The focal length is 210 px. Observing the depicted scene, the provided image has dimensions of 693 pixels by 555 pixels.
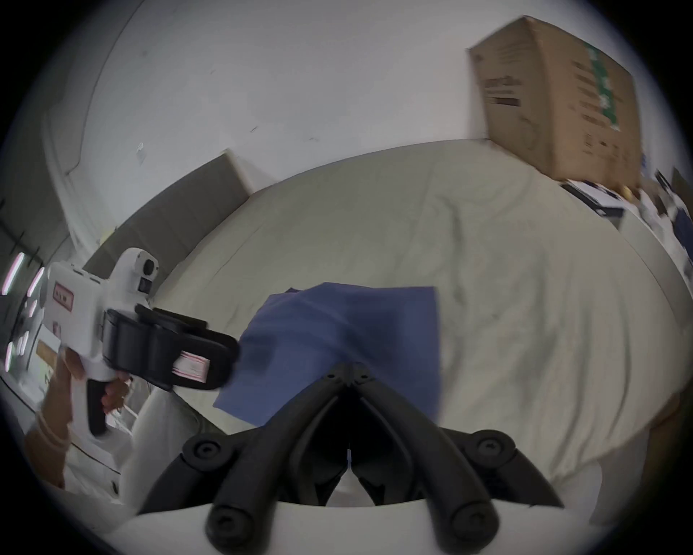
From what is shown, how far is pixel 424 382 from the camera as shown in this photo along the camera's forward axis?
168 millimetres

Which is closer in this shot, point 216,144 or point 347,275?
point 347,275

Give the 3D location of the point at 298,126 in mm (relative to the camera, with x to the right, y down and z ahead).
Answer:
(-265, -843, 927)

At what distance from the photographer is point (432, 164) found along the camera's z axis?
567 mm

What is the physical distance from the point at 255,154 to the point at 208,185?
0.367 m

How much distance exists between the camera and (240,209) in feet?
3.358

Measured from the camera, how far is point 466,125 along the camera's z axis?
0.727 meters

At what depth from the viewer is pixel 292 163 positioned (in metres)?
1.103

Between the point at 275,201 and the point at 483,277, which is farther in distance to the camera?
the point at 275,201

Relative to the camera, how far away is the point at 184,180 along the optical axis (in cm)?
78.8

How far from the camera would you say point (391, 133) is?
2.852 feet

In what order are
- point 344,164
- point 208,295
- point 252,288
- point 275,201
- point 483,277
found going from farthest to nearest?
point 344,164 → point 275,201 → point 208,295 → point 252,288 → point 483,277

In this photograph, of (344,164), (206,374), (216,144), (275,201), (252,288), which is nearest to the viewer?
(206,374)

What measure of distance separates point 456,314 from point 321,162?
114.8 centimetres

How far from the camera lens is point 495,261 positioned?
239mm

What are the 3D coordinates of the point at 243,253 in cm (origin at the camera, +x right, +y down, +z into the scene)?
(-28.2, -6.8, 51.9)

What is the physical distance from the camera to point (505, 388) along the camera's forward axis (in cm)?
13.5

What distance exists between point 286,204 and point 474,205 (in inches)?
24.08

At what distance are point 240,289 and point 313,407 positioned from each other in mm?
384

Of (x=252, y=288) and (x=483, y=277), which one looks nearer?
(x=483, y=277)

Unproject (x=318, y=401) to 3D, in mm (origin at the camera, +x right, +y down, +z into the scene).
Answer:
(-11, 49, 72)

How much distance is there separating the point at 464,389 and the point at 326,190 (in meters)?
0.670

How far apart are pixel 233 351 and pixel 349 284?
0.190m
